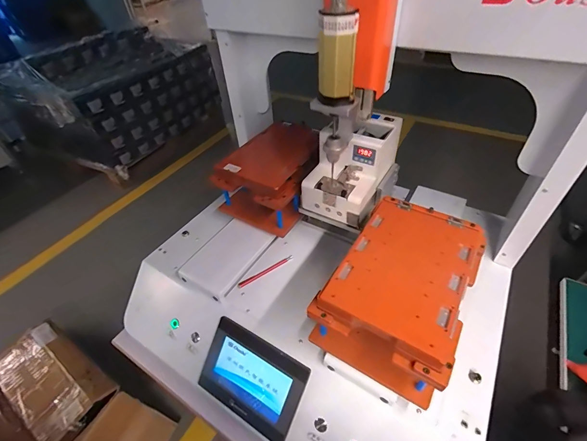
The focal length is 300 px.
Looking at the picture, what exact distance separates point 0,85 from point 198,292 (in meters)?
2.259

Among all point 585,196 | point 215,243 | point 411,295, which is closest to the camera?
point 411,295

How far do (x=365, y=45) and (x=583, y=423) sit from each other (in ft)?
1.928

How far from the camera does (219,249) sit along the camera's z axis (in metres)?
0.679

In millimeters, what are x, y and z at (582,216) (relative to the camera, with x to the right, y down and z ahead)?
(1360, -17, 1429)

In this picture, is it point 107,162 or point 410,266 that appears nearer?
point 410,266

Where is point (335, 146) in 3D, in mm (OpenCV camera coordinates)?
(70, -125, 510)

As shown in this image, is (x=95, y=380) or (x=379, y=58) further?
(x=95, y=380)

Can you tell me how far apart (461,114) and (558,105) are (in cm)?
217.7

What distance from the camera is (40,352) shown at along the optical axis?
1.055 meters

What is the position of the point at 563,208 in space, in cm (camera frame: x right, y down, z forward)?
(129.0, -5.6, 145.2)

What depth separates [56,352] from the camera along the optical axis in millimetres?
1087

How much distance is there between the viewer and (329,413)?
19.63 inches

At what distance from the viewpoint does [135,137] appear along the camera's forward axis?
6.741 feet

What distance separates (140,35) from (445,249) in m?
2.779

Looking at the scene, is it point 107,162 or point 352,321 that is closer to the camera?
point 352,321

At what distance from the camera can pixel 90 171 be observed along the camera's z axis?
213.0 cm

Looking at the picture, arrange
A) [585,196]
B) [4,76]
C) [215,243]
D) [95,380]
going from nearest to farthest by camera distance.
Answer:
[215,243], [95,380], [585,196], [4,76]

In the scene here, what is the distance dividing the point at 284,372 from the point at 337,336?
0.126 m

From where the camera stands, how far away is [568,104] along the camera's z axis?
46.2cm

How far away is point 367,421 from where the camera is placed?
0.472 metres

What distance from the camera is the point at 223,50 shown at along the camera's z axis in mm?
677

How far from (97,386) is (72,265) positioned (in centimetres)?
90.3
